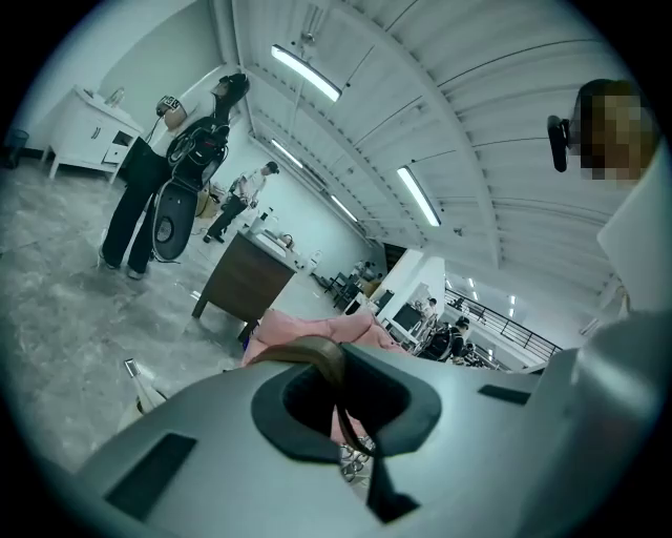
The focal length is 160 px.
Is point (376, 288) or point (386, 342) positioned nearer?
point (386, 342)

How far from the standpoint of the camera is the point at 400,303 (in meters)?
3.48

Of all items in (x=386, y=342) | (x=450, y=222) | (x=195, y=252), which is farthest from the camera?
(x=450, y=222)

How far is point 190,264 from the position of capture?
1364 millimetres

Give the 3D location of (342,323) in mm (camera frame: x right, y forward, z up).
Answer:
(41, 966, -351)

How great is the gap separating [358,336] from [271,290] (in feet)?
2.21

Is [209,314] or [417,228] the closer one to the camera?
[209,314]

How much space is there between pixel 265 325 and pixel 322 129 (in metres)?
3.27

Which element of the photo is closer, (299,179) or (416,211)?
(416,211)

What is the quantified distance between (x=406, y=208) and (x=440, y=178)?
4.440ft

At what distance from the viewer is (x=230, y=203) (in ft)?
7.11

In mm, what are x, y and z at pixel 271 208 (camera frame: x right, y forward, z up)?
(-1878, 4243, 1715)

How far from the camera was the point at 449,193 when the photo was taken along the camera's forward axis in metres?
2.00

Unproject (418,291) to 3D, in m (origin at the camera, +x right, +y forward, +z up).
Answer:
(2.025, 3.626, -0.591)

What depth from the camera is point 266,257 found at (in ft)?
3.26

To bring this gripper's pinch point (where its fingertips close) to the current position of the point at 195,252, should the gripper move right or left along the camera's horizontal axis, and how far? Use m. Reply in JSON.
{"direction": "left", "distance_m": 1.772}

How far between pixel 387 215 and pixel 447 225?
176.0 cm

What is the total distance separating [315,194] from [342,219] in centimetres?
111.5

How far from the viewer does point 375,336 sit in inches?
35.64

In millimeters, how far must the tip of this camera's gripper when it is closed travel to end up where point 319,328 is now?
840

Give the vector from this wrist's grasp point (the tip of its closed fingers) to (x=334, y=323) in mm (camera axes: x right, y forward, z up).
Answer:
(-20, 844, -293)

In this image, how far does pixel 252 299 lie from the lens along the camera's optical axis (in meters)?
1.05

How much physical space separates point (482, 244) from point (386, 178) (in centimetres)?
219.6

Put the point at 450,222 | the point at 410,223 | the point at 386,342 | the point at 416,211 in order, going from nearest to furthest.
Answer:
the point at 386,342
the point at 450,222
the point at 416,211
the point at 410,223

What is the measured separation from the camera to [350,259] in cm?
517.6

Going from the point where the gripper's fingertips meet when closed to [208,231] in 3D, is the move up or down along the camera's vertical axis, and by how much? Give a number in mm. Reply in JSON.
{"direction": "up", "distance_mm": 649}

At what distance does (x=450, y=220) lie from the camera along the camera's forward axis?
96.82 inches
